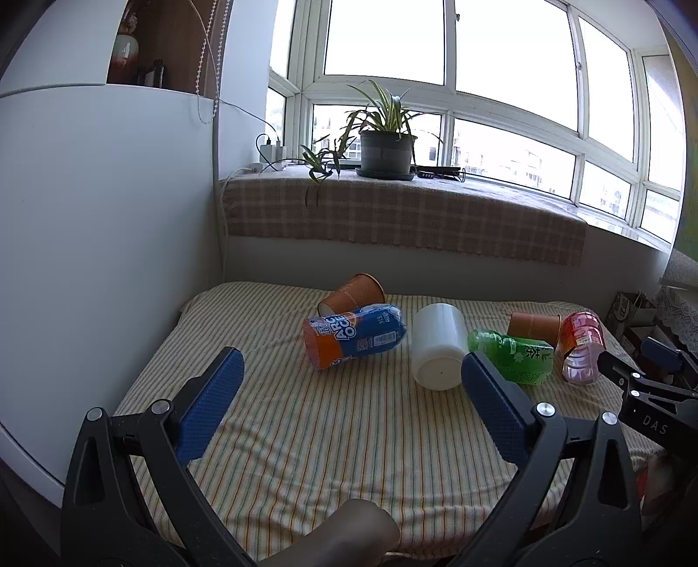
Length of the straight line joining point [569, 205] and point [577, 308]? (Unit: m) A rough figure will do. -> 1.07 meters.
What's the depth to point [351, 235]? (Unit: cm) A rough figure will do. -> 55 centimeters.
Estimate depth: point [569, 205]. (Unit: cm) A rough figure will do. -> 109 centimeters.
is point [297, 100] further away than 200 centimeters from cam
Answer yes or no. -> No.
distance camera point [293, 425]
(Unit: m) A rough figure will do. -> 0.24 meters.
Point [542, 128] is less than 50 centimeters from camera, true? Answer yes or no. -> No.
